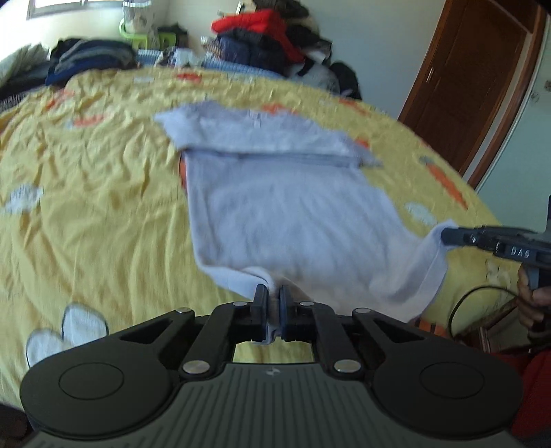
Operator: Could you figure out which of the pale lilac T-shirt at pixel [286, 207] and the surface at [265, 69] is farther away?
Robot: surface at [265, 69]
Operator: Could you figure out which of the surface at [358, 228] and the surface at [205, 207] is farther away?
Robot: surface at [358, 228]
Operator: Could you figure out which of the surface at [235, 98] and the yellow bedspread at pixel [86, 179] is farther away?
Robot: surface at [235, 98]
